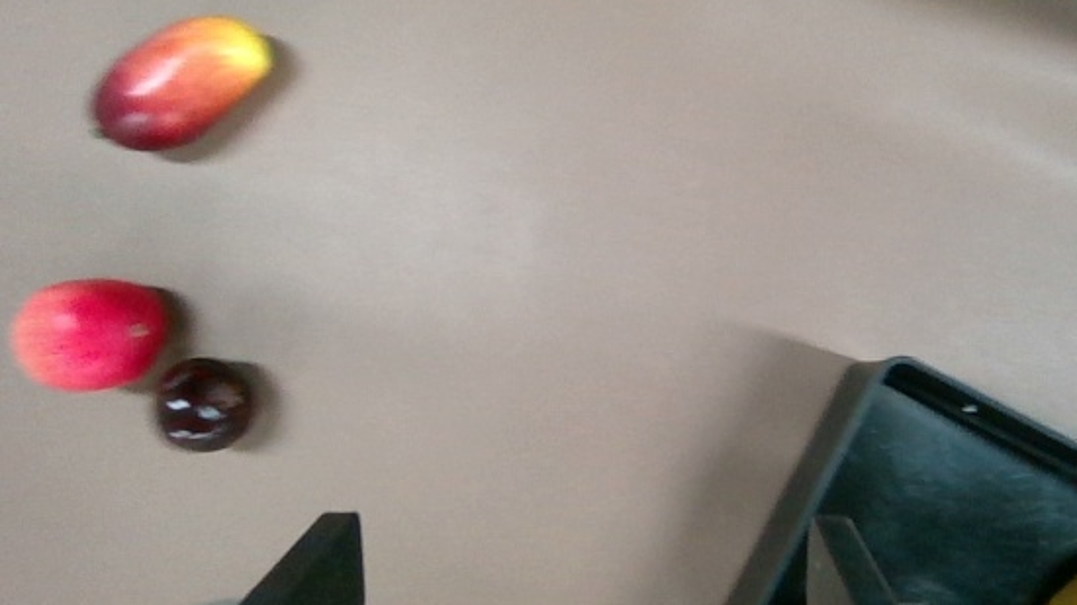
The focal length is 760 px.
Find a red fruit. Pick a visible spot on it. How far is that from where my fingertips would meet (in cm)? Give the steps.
Where the fingertips would meet: pixel (585, 555), depth ≈ 16.4 cm
Red fruit: pixel (89, 335), depth ≈ 46.4 cm
Forward = object depth - fingertip depth = 46.4 - 16.4 = 30.0 cm
Right of the fingertips ≈ -32.5 cm
Down from the fingertips ≈ -2.1 cm
Straight-line distance = sqrt(forward^2 + right^2 + down^2) = sqrt(30.0^2 + (-32.5)^2 + (-2.1)^2) = 44.3 cm
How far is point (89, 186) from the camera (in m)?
0.535
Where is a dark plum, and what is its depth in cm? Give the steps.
Pixel: (206, 404)
Opposite edges: (204, 359), (204, 451)
Apparent size = 451 - 359 = 92 px
Real size ≈ 5.8 cm
Depth = focal length * real size / apparent size = 760 * 5.8 / 92 = 47.9 cm
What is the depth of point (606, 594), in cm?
50.2
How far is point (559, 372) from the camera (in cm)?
51.0
